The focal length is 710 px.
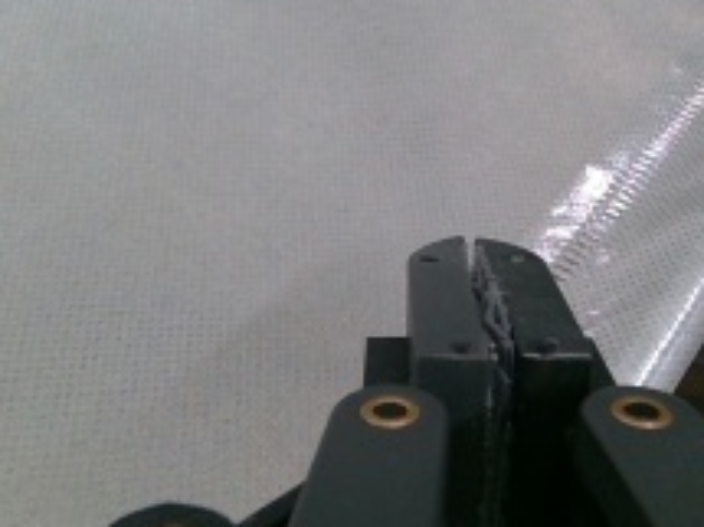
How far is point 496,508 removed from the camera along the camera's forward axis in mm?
84

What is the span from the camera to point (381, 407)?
7.5 cm

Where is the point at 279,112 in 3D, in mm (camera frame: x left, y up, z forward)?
(16, 34, 164)

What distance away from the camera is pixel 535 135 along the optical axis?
6.28 inches

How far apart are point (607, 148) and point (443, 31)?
51mm

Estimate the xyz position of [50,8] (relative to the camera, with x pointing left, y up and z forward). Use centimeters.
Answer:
(6.9, 5.8, 17.0)

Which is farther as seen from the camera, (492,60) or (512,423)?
(492,60)

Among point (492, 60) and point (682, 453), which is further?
point (492, 60)

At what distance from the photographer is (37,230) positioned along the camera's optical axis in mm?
146

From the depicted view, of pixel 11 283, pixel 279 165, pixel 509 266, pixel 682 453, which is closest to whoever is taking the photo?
pixel 682 453

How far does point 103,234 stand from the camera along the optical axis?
0.15 m

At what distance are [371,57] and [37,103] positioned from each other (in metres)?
0.07

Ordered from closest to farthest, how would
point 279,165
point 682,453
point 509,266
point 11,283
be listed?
point 682,453 → point 509,266 → point 11,283 → point 279,165

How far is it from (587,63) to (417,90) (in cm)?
4.1

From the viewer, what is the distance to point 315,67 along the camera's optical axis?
17.0 cm

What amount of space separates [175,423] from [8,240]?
57 mm

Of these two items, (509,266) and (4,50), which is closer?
(509,266)

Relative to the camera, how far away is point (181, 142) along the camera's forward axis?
0.16m

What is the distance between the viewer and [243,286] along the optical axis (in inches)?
5.35

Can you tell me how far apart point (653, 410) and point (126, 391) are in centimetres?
8.4

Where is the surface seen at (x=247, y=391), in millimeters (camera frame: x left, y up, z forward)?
(18, -22, 123)

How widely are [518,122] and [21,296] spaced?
0.11m

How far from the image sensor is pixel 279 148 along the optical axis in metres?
0.16
